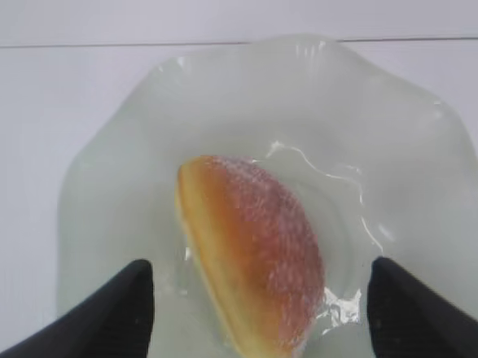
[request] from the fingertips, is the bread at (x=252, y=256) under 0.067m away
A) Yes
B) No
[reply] A
